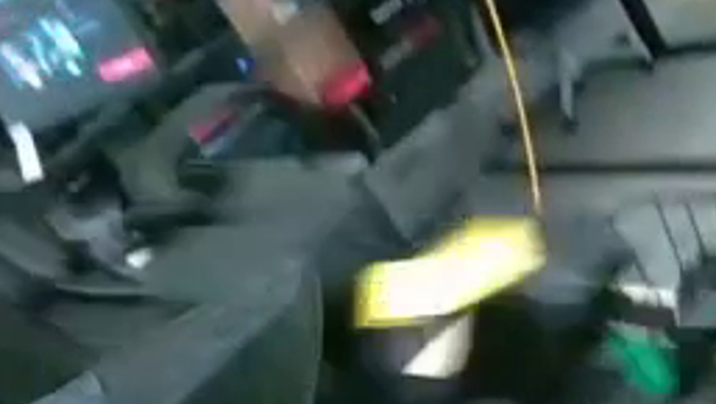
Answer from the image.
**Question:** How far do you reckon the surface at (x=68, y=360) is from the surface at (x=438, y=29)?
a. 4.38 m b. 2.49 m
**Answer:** b. 2.49 m

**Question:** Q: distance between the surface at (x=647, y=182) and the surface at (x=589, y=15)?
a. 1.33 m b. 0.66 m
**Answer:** a. 1.33 m

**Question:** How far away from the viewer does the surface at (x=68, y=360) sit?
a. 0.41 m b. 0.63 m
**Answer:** a. 0.41 m

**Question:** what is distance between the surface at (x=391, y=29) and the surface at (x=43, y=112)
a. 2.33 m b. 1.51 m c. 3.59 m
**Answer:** b. 1.51 m

